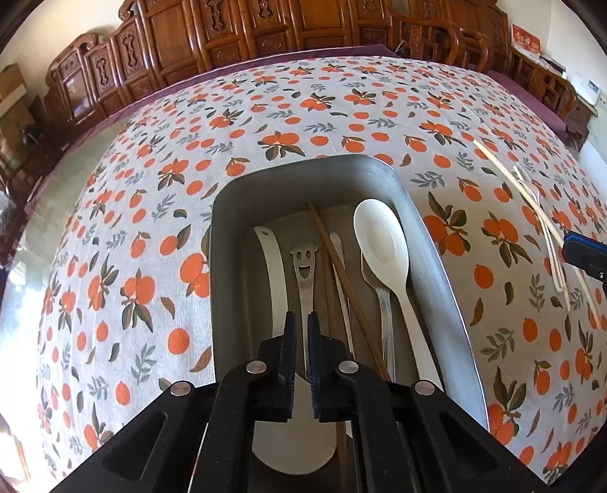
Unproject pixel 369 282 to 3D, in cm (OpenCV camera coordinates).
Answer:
(4.6, 2.5, 16.4)

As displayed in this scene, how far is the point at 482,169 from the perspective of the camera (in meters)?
0.220

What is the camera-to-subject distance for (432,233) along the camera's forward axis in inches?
7.26

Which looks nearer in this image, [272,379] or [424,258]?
[272,379]

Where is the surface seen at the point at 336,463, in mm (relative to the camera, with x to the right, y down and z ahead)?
(18, 117, 93)

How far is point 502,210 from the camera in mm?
189

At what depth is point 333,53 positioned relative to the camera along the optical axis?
78.4 centimetres

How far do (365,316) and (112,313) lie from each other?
0.227m

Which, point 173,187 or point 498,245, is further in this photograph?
point 173,187

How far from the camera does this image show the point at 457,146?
24.3cm

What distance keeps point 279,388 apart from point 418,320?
0.110m

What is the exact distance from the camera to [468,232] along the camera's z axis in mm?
180

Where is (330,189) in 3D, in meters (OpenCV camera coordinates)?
(0.021, -0.043, 0.183)

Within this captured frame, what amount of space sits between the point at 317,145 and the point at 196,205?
14.4 centimetres

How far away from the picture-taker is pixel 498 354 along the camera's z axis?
0.125 meters

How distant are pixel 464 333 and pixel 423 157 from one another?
0.206 meters

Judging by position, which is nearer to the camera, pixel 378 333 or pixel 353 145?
pixel 378 333

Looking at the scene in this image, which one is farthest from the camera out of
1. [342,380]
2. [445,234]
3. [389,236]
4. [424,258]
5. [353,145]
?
[353,145]

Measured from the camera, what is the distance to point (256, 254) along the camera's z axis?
0.620 feet

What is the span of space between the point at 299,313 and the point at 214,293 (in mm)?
63

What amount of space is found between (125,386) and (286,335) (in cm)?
16.9

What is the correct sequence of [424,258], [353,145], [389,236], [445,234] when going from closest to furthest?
1. [424,258]
2. [389,236]
3. [445,234]
4. [353,145]

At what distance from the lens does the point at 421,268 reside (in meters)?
0.137
